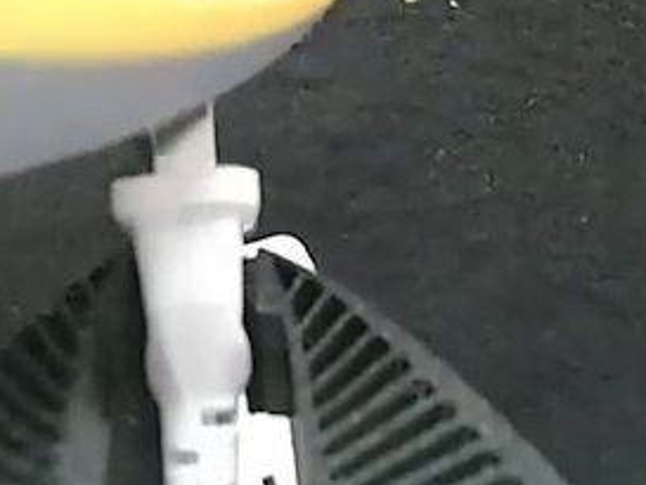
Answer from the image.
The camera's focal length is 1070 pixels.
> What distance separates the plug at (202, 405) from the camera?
~11.9 cm.
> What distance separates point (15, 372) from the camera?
~10.5 cm.
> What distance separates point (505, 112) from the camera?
~21.5 cm.
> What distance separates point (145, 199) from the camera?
~11.4 cm.
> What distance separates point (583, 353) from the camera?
~20.3 cm.
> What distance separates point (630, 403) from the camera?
~20.2 cm.
